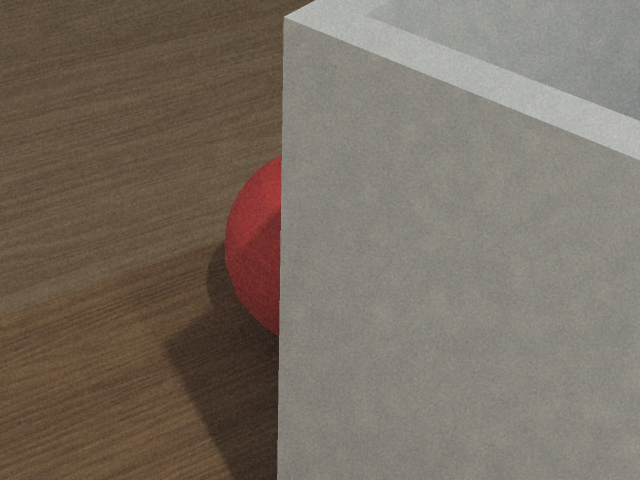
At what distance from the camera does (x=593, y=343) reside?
0.621ft

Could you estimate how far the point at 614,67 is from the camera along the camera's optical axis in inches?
13.03

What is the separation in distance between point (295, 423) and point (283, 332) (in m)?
0.029

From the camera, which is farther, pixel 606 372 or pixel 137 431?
pixel 137 431

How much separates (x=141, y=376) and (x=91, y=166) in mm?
1745

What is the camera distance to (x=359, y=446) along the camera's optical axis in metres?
0.251

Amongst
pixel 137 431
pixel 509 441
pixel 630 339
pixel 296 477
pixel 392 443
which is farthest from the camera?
pixel 137 431

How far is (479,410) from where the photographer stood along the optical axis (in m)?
0.218

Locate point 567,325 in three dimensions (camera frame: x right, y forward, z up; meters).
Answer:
(0.045, 0.191, -0.015)

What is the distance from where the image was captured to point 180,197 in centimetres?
198.4

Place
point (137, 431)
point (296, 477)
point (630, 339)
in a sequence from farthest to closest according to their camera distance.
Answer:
point (137, 431), point (296, 477), point (630, 339)

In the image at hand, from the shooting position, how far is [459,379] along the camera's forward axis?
0.711 ft

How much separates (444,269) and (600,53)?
0.140m

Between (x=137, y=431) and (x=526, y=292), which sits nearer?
(x=526, y=292)

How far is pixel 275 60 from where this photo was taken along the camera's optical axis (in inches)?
94.69

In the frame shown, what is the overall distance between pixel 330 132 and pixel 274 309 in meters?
0.146

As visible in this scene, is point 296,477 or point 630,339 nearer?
point 630,339

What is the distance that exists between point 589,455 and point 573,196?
5.7 centimetres

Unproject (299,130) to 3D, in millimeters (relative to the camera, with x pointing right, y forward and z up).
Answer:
(-4, 211, 22)

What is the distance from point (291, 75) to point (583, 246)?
0.065 meters

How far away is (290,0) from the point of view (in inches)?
104.21

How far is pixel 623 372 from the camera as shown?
188 mm

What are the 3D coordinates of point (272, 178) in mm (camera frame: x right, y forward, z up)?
(-16, 348, 20)
